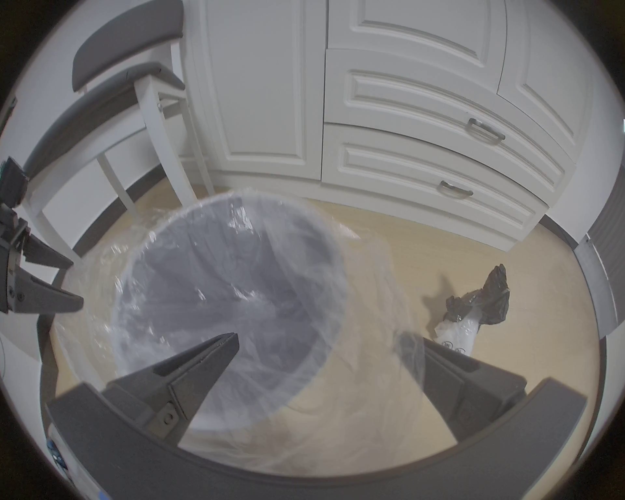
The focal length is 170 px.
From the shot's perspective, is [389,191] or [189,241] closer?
[189,241]

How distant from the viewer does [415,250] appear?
44.9cm

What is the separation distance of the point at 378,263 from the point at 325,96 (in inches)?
17.00

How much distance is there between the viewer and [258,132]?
432 mm

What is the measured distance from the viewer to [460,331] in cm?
24.6

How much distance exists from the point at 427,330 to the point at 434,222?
0.36 meters

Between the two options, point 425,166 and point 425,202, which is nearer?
point 425,166

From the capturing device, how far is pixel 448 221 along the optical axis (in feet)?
1.54

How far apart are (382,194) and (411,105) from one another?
0.863 feet

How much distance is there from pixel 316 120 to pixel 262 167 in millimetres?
245

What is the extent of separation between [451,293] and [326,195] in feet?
1.56

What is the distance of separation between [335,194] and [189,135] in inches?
20.73

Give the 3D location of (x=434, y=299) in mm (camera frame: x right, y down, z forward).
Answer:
(300, 120, 353)

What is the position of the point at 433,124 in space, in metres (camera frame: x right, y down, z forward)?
(0.280, -0.292, 0.281)

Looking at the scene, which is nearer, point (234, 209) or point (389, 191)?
point (234, 209)

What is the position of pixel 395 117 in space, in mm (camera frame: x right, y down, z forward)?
(193, -308, 304)

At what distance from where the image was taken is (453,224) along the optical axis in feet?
1.54

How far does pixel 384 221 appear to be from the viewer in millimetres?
521

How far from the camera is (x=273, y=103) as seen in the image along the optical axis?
354 mm

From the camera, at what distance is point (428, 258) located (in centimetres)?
42.9

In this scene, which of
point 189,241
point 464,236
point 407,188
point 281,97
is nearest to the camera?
point 189,241

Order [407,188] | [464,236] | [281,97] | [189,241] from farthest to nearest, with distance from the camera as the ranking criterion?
[464,236] > [407,188] > [281,97] > [189,241]

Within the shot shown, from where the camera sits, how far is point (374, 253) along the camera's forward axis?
0.43 metres
